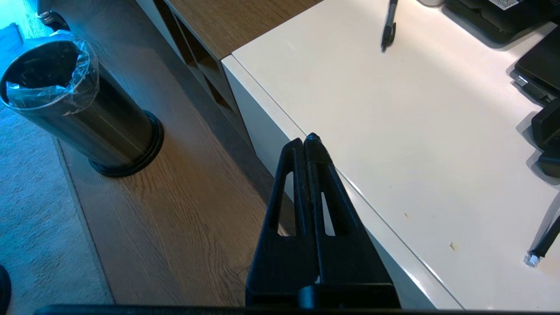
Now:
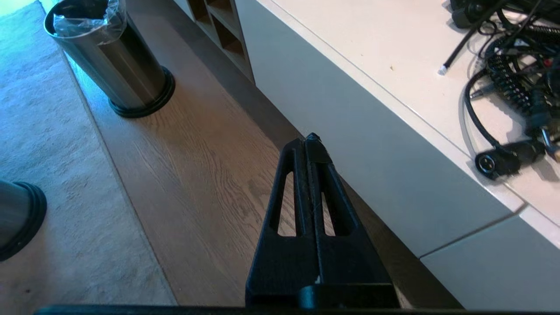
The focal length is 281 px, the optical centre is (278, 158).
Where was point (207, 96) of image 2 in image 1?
[200, 152]
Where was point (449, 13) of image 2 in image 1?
[533, 146]
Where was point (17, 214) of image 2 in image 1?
out of view
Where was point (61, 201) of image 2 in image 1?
[28, 287]
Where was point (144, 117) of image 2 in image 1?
[128, 177]
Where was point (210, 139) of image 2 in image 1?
[203, 209]
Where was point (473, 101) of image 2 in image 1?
out of view
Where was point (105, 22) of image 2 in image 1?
[71, 90]
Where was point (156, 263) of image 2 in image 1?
out of view
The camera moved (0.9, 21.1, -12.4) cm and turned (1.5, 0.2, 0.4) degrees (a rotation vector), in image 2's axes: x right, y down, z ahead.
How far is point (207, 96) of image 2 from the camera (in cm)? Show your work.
Match in image 1: (200, 152)
Lens distortion: small
With the camera's turn undone = (200, 152) rotated by (-1.5, -0.2, -0.4) degrees = (199, 160)
Parallax in y = 160 - 96 = 64 px
Pixels from centre = 160 - 158 = 2 px
Depth = (focal length * move down - pixels from centre * move ahead) / parallax = (281 * 21.1 - 2 * (-12.4)) / 64 = (5929.1 - (-24.8)) / 64 = 5953.9 / 64 = 93.0 cm
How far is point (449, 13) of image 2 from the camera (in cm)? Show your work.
Match in image 1: (533, 146)
Lens distortion: too large to triangulate
Estimated depth ~ 42.1 cm
